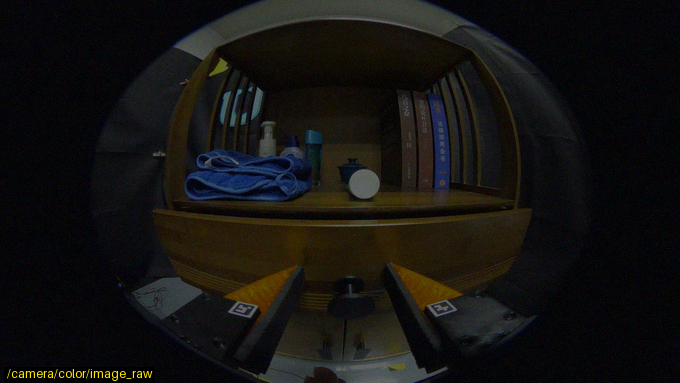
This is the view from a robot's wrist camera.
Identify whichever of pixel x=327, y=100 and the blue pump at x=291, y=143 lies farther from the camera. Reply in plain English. I think pixel x=327, y=100.
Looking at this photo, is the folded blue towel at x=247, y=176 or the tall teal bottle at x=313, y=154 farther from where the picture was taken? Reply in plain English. It's the tall teal bottle.
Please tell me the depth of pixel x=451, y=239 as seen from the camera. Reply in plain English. I'd say 14 cm.
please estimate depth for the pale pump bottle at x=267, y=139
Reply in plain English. Depth: 37 cm.
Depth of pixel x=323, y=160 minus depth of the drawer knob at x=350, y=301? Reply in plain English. by 40 cm
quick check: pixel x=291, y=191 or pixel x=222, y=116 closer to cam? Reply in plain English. Pixel x=291, y=191 sits closer.
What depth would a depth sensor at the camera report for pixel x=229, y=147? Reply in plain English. Roughly 33 cm.
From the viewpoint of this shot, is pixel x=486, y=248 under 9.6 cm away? no
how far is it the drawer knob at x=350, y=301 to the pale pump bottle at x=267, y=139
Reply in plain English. Roughly 41 cm.
